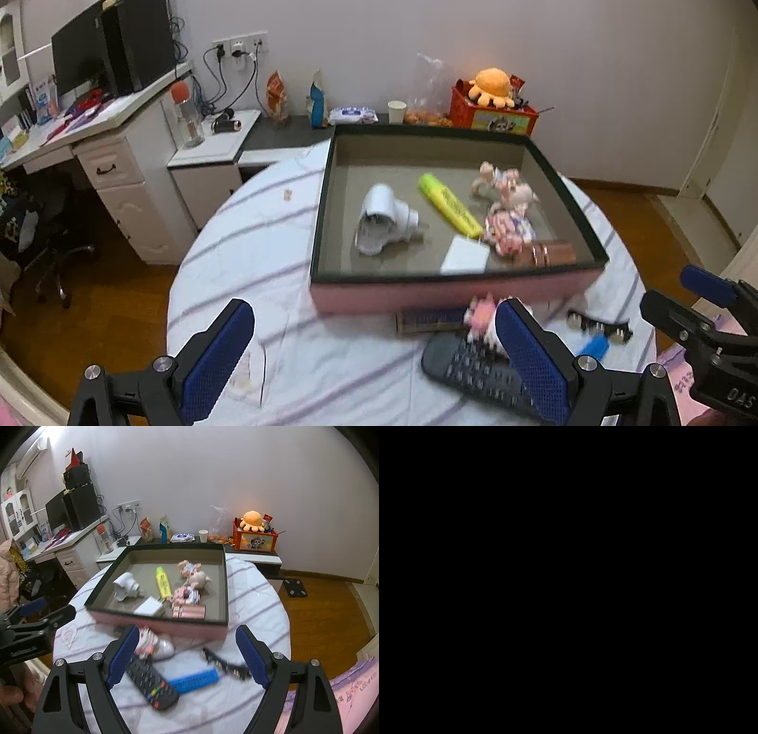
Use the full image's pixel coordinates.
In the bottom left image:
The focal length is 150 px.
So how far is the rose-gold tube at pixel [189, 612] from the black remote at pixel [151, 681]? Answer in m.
0.122 metres.
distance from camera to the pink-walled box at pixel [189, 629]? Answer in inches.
8.8 inches.
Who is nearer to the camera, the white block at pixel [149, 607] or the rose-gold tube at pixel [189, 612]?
The rose-gold tube.
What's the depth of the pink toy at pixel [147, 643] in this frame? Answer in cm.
20.0 centimetres.
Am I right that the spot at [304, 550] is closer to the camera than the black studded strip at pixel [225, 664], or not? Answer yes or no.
No.
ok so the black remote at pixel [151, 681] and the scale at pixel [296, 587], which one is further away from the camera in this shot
The scale.
